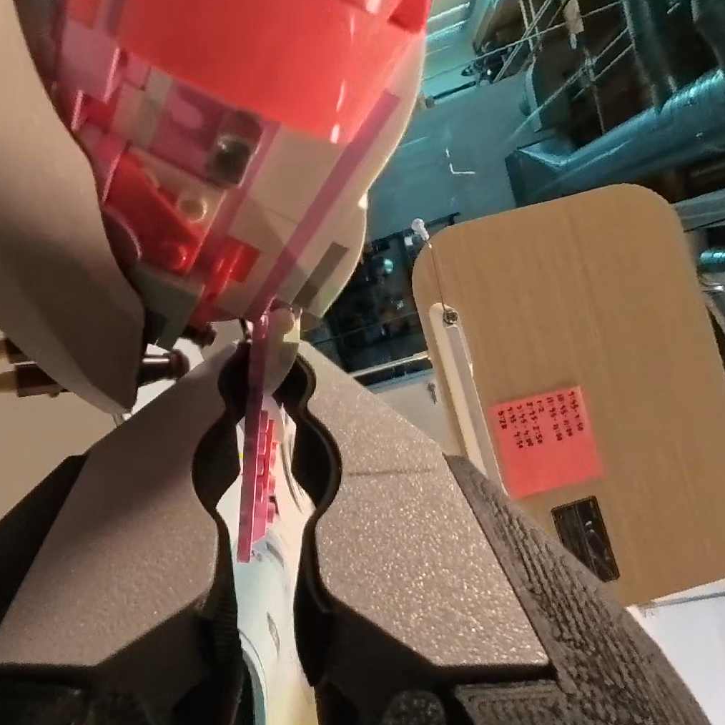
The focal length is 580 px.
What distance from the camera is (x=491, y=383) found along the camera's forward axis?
1.639ft

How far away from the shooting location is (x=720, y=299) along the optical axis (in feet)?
11.736

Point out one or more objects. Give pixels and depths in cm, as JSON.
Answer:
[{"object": "model", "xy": [252, 81], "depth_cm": 7.3}, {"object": "thin pink plate", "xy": [262, 474], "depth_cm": 12.1}]

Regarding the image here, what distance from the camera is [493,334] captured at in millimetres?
504

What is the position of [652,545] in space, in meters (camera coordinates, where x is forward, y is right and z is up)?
(0.512, 0.230, -0.152)

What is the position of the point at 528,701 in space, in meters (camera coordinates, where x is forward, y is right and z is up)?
(0.063, 0.017, -0.036)

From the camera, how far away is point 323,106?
0.257 ft

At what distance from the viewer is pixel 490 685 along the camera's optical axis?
6.4 centimetres

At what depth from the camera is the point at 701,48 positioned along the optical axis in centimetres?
403.3

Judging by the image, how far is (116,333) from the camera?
3.60 inches

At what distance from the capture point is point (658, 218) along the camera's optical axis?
0.544m

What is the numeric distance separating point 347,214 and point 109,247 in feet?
0.126
